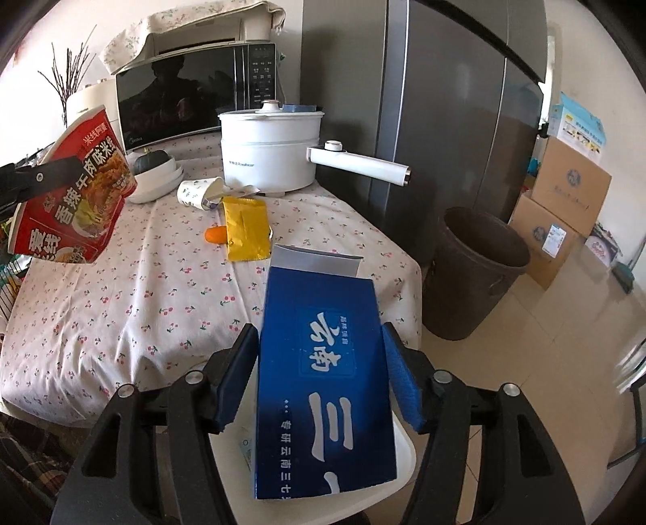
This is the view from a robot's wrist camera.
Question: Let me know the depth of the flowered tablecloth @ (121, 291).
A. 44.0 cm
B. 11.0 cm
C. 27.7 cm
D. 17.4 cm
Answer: C.

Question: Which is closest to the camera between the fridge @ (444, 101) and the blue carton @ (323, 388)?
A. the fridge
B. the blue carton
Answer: B.

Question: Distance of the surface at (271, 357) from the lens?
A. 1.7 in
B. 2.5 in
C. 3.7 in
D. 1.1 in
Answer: C.

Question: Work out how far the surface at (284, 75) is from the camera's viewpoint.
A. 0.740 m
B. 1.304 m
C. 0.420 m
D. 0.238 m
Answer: A.

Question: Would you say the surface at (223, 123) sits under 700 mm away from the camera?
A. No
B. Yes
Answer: B.

